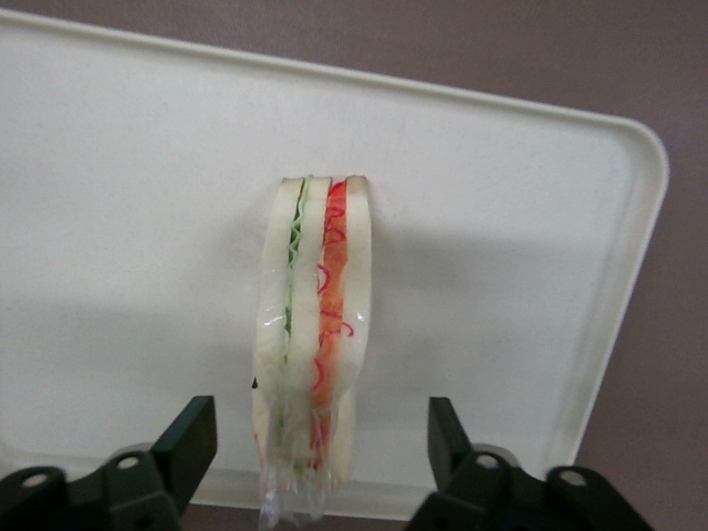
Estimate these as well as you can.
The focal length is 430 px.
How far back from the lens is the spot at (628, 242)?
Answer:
25.0 centimetres.
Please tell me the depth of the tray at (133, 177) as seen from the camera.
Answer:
Approximately 22.6 centimetres.
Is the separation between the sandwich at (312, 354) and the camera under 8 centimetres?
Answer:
No
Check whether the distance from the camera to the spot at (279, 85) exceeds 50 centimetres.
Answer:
No
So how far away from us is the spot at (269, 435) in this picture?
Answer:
That's 16.1 centimetres.
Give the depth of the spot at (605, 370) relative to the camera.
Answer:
27.3 centimetres, roughly.
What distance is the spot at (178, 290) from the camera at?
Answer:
Depth: 24.4 centimetres.
